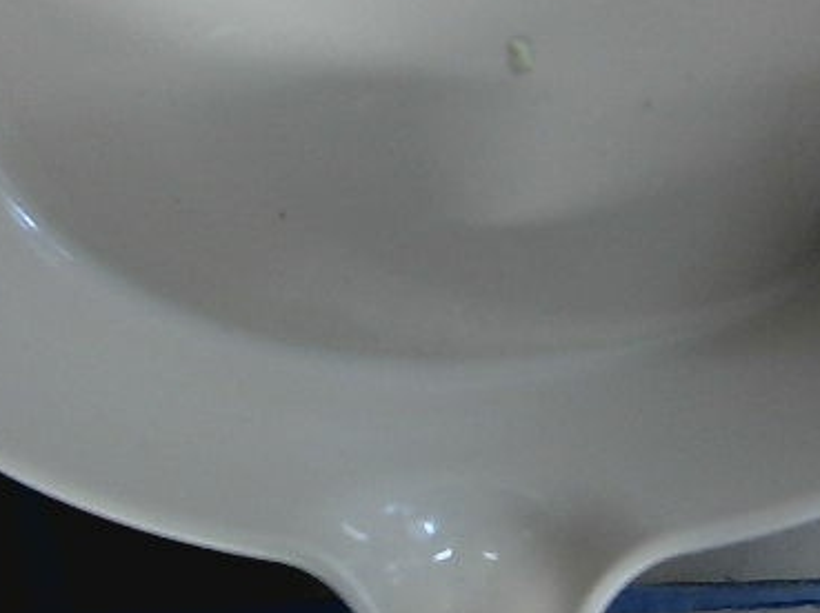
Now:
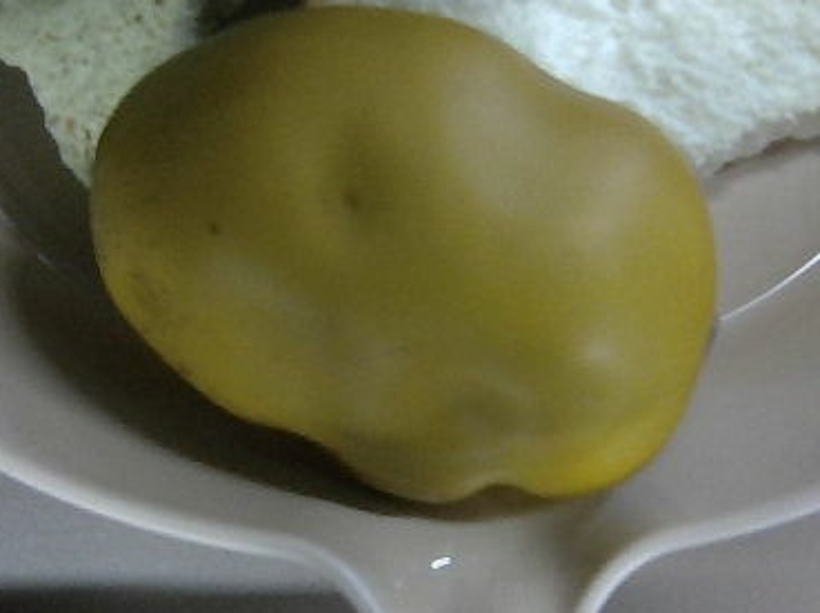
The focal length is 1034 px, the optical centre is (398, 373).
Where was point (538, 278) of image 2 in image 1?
out of view
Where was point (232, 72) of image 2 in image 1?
out of view
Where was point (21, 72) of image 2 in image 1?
out of view
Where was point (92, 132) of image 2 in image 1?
out of view
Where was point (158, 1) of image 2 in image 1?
out of view
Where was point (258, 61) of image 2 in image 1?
out of view
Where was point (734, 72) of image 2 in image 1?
out of view
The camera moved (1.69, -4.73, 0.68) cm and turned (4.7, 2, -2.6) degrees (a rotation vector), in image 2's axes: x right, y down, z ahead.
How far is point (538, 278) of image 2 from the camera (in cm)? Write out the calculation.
In image 1: out of view, so can't triangulate
Estimated depth ≈ 12.9 cm
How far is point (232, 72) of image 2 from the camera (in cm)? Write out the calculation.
In image 1: out of view, so can't triangulate
Estimated depth ≈ 13.3 cm
